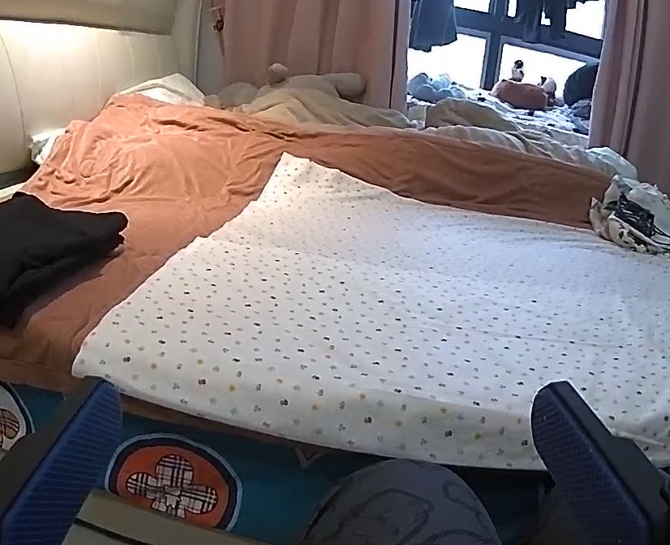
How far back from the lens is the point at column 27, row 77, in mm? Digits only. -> 939
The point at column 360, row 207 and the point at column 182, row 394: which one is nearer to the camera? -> point at column 182, row 394
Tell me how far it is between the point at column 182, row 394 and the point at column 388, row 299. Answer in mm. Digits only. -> 332
